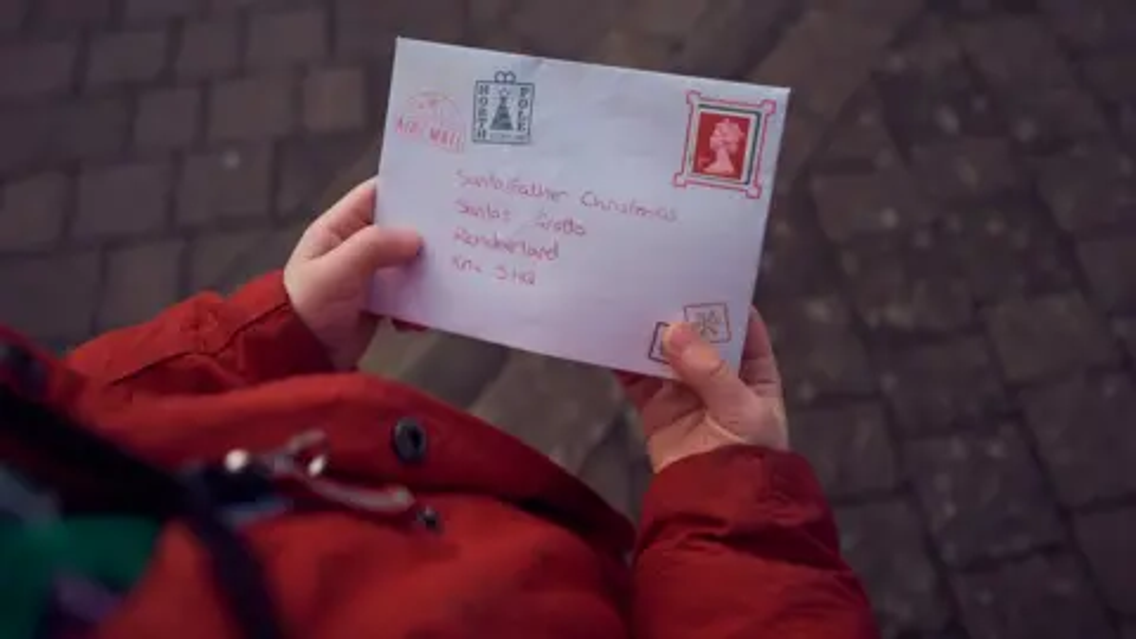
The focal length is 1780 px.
The white envelope is roughly 162 mm across.
The real width of the red postage stamp seen at 725,145 is roughly 32 mm.
The range from the camera to the red postage stamp seen at 725,145 is 726 mm.
Measured from the camera, the coat cuff seen at 734,491 is 731 mm away.
